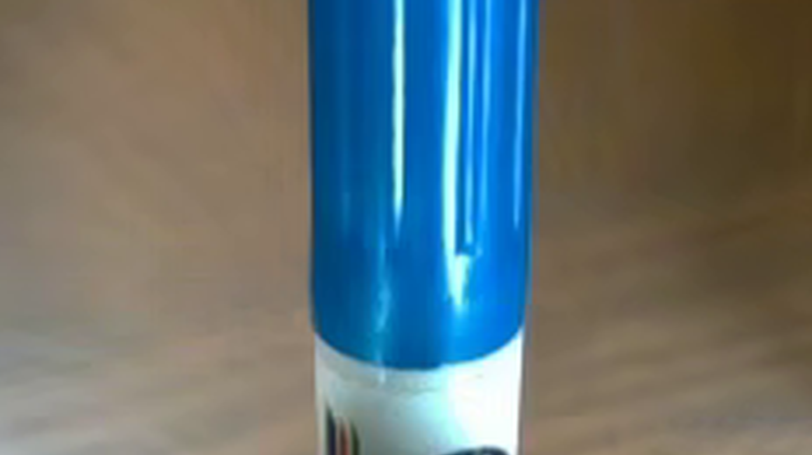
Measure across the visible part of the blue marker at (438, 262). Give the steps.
Physical span ≈ 1.4 cm
Edge pixels: (313, 262), (526, 262)
Span in the image = 526 - 313 = 213 px
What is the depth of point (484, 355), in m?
0.075
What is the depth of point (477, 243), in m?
0.073
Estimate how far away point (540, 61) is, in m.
0.155
